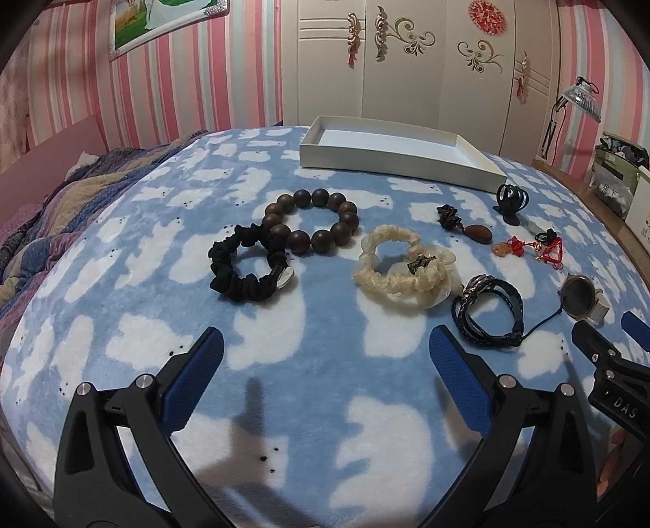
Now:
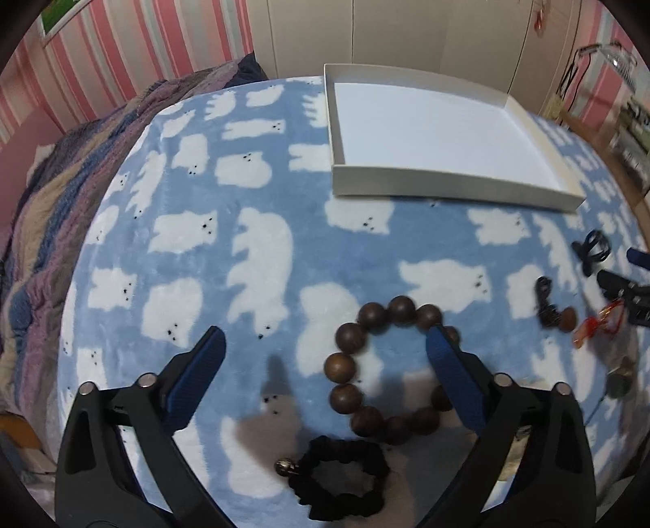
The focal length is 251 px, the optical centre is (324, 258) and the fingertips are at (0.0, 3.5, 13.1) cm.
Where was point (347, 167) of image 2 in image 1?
[307, 146]
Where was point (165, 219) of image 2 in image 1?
[202, 171]
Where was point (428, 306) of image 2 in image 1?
[336, 194]
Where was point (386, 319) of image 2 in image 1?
[309, 200]
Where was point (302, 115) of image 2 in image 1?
[297, 141]
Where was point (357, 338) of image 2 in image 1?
[289, 202]
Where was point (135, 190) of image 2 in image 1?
[185, 161]
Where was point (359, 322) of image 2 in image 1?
[292, 196]
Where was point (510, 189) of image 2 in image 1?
[423, 164]
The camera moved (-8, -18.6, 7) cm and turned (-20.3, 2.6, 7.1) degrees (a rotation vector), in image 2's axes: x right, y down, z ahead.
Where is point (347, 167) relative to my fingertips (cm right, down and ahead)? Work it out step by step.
Same point in image 1: (307, 146)
Lens distortion: too large to triangulate
Depth ≈ 17.6 cm
Right of the camera ≈ 1.6 cm
Down from the camera ≈ -6.7 cm
Offset = (right, down, depth) - fingertips = (1.6, -6.7, 17.6) - (0.0, 3.5, 13.1) = (1.6, -10.2, 4.5) cm
Would the fingertips close on that exact spot? no
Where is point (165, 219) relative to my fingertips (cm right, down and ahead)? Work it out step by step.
Same point in image 1: (202, 171)
Lens distortion: too large to triangulate
Depth ≈ 20.2 cm
Right of the camera ≈ -15.2 cm
Down from the camera ≈ -3.8 cm
Offset = (right, down, depth) - fingertips = (-15.2, -3.8, 20.2) - (0.0, 3.5, 13.1) = (-15.2, -7.3, 7.1) cm
Would the fingertips close on that exact spot? no
